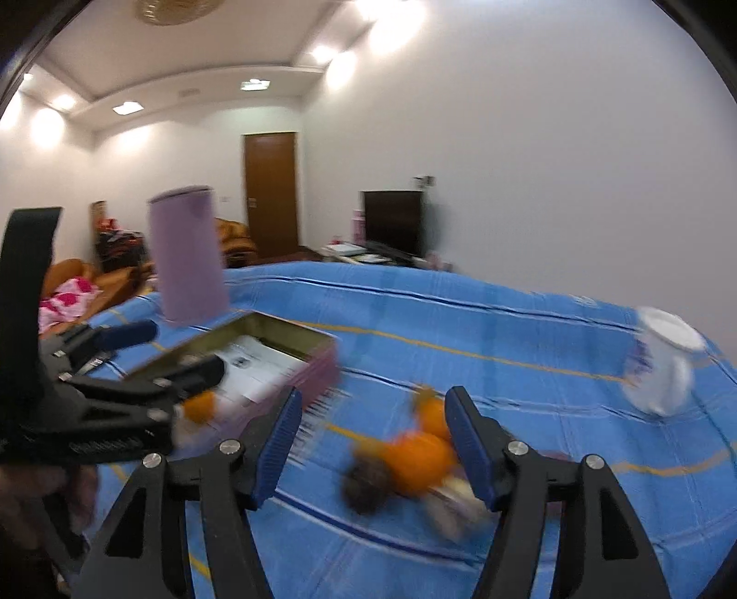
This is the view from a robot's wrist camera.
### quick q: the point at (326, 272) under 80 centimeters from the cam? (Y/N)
Y.

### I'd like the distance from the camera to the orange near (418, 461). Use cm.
15.6 centimeters.

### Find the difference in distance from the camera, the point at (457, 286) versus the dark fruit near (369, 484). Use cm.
24.3 centimeters.

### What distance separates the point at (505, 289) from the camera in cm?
37.1 centimeters.

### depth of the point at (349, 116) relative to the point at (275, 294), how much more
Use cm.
192.2 centimeters.

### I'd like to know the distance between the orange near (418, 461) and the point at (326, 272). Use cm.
36.0 centimeters.

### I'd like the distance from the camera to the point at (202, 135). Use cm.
297.0 centimeters.

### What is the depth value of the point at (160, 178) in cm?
288.1 centimeters.

